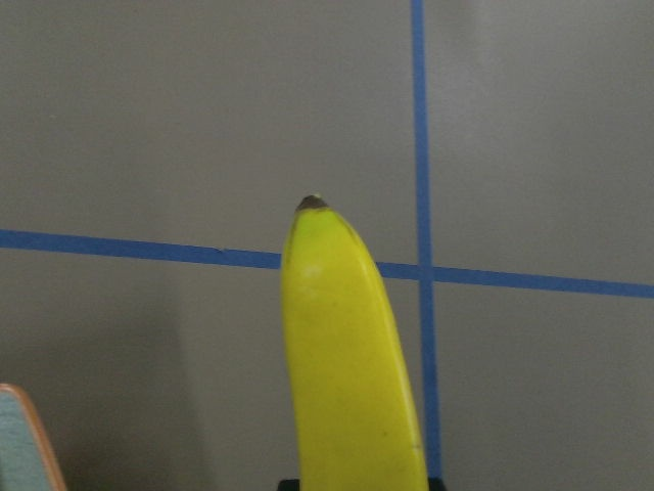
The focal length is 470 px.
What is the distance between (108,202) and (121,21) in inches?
4.76

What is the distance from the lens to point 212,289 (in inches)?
11.11

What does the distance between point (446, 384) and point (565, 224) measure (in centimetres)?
15.3

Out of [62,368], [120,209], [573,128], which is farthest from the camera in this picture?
[573,128]

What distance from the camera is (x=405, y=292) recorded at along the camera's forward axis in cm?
31.1

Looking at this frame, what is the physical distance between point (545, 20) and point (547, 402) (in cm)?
30.3

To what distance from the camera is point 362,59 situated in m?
0.342

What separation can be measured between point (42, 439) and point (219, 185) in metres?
0.164

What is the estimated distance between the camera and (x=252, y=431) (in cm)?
27.1

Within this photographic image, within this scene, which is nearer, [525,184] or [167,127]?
[167,127]

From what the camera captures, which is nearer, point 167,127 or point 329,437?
point 329,437

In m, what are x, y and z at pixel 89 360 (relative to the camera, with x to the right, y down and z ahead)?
(-0.130, 0.062, 0.259)

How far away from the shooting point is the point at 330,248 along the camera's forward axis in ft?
0.468

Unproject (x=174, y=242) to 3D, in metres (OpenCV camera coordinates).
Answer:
(-0.091, -0.003, 0.283)

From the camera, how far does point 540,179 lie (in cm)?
35.6

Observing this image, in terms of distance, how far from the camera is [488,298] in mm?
325

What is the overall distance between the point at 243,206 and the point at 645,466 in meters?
0.326

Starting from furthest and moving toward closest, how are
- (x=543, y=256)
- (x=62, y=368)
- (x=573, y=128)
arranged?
(x=573, y=128)
(x=543, y=256)
(x=62, y=368)

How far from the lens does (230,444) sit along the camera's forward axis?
26.6 centimetres

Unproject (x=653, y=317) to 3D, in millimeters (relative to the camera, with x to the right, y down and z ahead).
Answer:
(244, 53, 354)

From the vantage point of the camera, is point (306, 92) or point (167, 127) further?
point (306, 92)

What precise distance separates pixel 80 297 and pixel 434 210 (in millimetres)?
229

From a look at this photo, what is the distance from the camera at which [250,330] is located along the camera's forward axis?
0.927 feet
